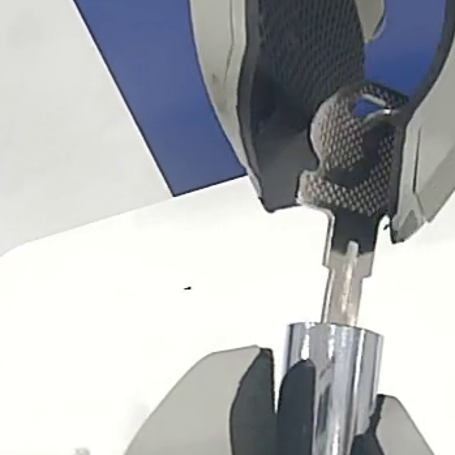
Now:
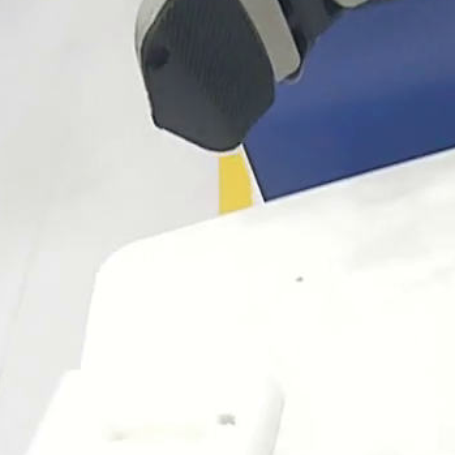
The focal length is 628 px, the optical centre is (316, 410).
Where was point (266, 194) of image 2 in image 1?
[174, 189]
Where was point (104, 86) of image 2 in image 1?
[57, 69]
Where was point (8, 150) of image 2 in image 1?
out of view
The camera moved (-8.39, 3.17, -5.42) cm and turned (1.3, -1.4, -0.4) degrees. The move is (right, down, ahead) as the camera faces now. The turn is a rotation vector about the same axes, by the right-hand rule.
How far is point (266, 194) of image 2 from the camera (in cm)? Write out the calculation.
Match in image 1: (174, 189)
Lens distortion: small
Without the rotation = (174, 189) rotated by (-1.3, 1.4, 0.4) degrees = (193, 205)
Disparity in x = 193 - 266 = -73 px
Pixels from centre = 193 - 316 = -123 px
Depth = (focal length * move right - pixels from centre * move ahead) / disparity = (628 * (-8.39) - (-123) * (-5.42)) / (-73) = (-5268.92 - 666.66) / (-73) = -5935.58 / (-73) = 81.3 cm
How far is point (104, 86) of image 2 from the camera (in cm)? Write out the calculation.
Match in image 1: (57, 69)
Lens distortion: too large to triangulate
Depth ~ 249.1 cm
